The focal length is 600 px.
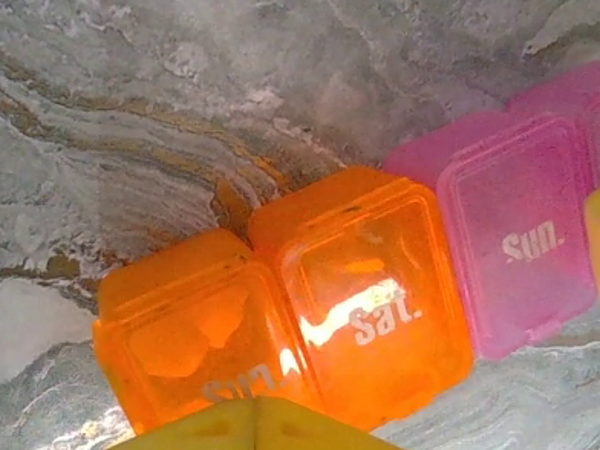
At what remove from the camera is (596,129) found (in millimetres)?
108

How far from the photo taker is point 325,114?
0.367ft

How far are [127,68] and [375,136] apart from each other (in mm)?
48

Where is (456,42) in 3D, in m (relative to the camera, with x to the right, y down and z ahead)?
(0.030, -0.035, 0.118)

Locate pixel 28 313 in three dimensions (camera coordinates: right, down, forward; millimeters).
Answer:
(-47, 15, 100)

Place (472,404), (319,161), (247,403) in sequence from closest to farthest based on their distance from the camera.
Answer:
(247,403), (319,161), (472,404)

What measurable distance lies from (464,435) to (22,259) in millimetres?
107

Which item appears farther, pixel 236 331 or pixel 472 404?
pixel 472 404

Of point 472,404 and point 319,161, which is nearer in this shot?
point 319,161

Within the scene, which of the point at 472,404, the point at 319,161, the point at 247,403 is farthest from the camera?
the point at 472,404

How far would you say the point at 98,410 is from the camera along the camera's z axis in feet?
0.361

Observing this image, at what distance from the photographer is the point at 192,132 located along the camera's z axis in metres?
0.103

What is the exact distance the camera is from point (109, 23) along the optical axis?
0.307ft

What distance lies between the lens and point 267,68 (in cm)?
10.5

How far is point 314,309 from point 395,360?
0.061ft

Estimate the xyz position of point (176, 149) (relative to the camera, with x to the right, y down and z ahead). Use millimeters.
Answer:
(-22, -13, 103)

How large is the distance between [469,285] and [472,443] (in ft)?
0.198

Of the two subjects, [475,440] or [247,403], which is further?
[475,440]

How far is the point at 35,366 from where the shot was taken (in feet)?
0.339

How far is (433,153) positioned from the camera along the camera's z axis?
0.346ft

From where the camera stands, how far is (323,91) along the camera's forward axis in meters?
0.110

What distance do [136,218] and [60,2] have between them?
37 mm

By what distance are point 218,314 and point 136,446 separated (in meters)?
0.023
